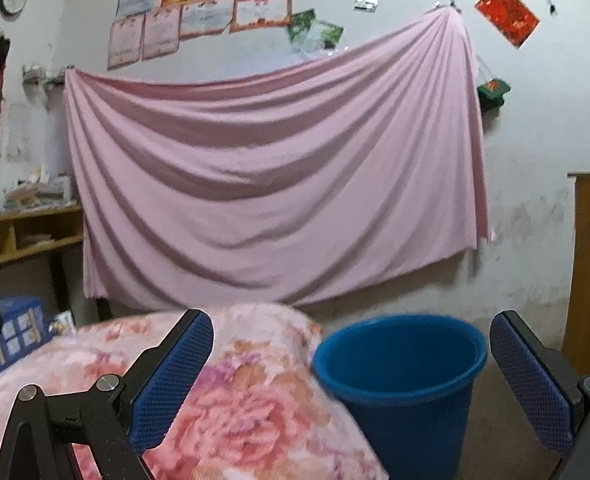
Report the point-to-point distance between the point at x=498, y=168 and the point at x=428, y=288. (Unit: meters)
About 0.66 m.
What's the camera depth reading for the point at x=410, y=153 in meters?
About 1.26 m.
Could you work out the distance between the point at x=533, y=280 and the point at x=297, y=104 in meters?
About 1.44 m.
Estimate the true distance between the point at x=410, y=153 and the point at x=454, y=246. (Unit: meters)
About 0.43 m.
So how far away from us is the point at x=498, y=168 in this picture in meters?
About 1.31 m.
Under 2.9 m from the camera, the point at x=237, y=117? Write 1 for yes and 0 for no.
1
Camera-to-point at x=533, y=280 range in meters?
About 1.38 m.
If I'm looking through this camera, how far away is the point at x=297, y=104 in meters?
About 1.26 m.
